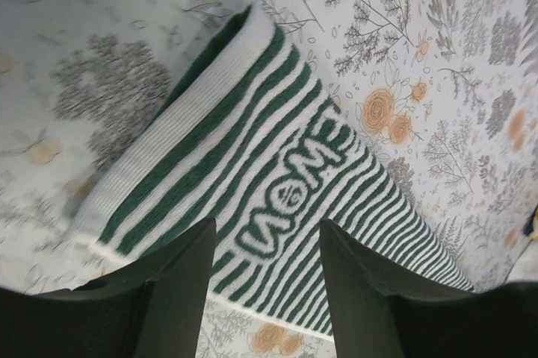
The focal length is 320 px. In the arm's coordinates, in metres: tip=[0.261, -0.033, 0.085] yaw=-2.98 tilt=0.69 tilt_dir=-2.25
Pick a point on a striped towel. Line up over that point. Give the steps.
Striped towel: pixel (250, 156)
Spot straight below the gripper: (210, 173)
Offset right in the image: about 0.029 m
Offset up in the image: about 0.005 m
Image right, in the arm's axes = (cos(yaw), sin(yaw)) = (cos(-2.98), sin(-2.98)) = (-0.987, -0.161)
Image up, in the arm's axes = (-sin(yaw), cos(yaw)) = (0.161, -0.987)
Move = offset right * image right + offset up * image up = 0.029 * (-0.987, -0.161) + 0.005 * (0.161, -0.987) = (-0.028, -0.010) m
Goal = tip + move = (0.261, -0.033) + (-0.028, -0.010) = (0.233, -0.043) m
Length of the move = sqrt((-0.028)^2 + (-0.010)^2) = 0.030 m
Lined up before the move (within 0.02 m)? 0.030 >= 0.02, so no
